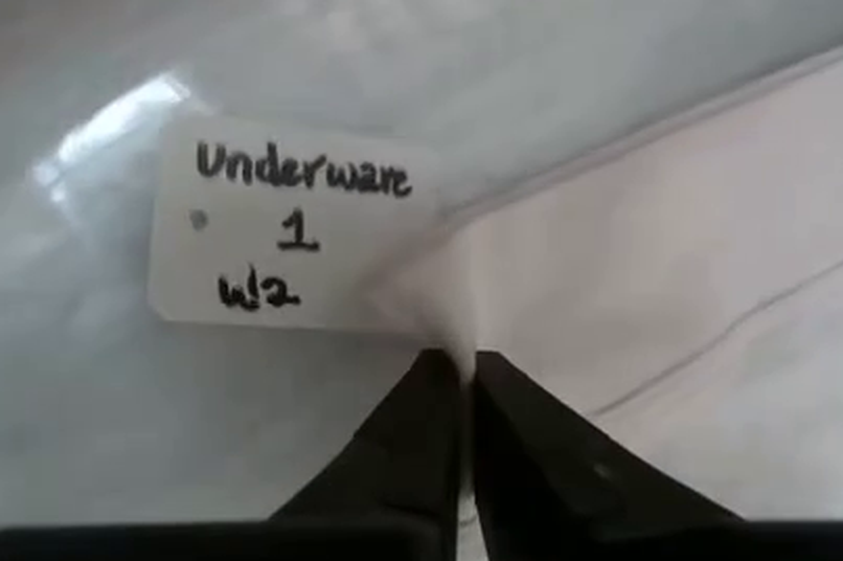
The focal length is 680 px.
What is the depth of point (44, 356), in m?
0.117
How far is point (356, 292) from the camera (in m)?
0.133
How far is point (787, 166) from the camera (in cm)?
15.5
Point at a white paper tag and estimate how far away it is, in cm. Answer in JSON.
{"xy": [293, 206], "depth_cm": 12.9}
